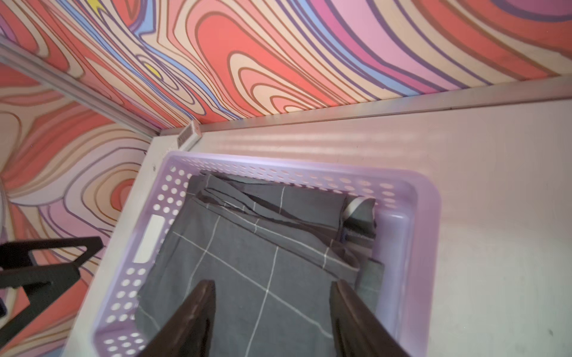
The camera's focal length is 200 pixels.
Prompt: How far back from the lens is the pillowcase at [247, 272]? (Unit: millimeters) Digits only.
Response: 207

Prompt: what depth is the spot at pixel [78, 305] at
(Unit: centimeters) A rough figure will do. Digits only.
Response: 50

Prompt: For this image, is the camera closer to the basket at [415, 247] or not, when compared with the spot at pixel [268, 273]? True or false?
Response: True.

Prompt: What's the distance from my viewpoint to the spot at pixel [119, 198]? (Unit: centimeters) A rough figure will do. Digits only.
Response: 58

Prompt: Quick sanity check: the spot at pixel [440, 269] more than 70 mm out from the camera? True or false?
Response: True.

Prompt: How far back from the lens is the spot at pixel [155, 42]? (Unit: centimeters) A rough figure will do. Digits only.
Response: 30

